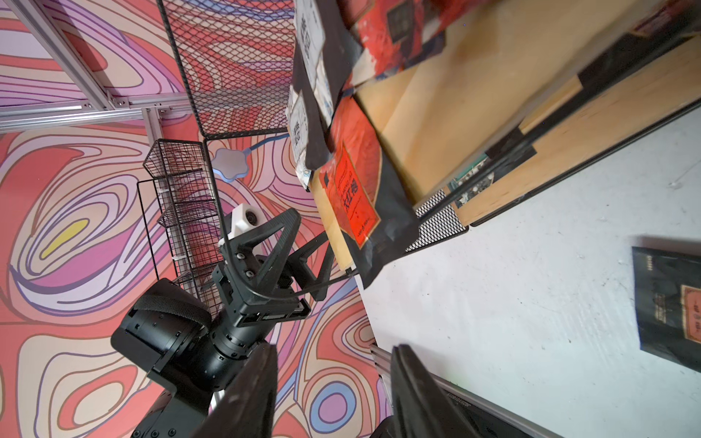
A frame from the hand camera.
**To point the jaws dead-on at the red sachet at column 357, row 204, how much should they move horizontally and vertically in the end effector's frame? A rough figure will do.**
Move 1 cm to the right and 3 cm up.

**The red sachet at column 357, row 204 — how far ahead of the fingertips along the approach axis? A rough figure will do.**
8 cm more.

